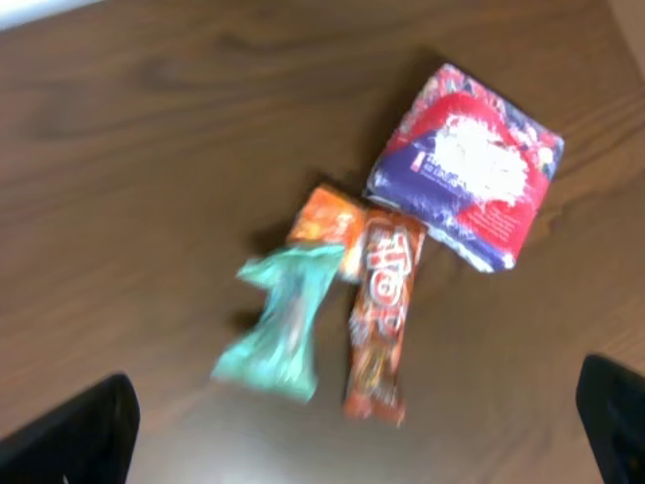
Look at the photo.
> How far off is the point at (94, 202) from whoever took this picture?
36.5 centimeters
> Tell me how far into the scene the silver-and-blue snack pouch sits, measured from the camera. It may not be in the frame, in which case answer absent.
absent
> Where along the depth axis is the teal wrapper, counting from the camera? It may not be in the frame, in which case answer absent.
33.3 centimeters
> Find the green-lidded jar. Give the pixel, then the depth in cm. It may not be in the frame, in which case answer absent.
absent
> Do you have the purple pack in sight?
yes
